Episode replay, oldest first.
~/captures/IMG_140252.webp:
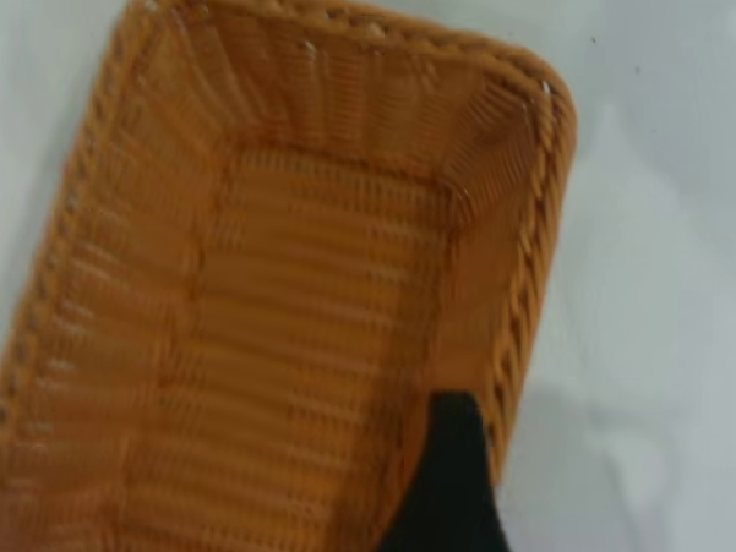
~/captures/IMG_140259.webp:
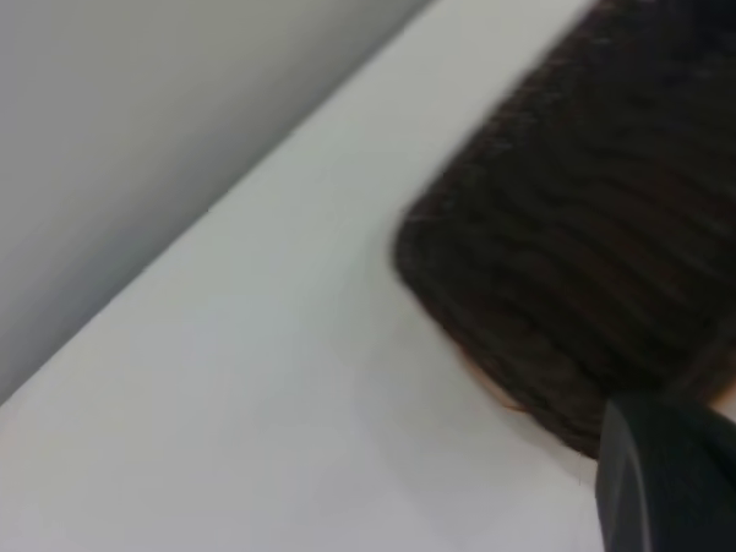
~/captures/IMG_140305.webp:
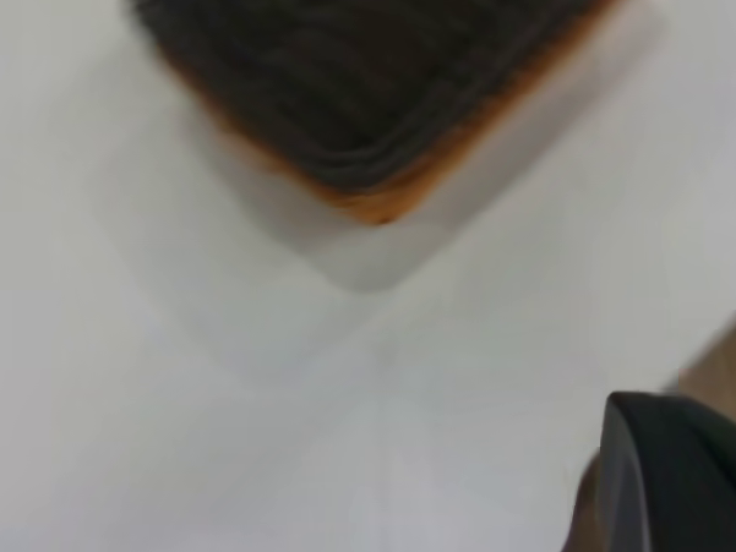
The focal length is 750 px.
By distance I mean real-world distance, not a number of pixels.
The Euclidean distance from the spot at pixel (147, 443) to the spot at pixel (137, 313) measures 8.7 centimetres.
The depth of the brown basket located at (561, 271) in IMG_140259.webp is 49.7 centimetres.
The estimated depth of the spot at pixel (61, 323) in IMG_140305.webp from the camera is 50.2 centimetres.
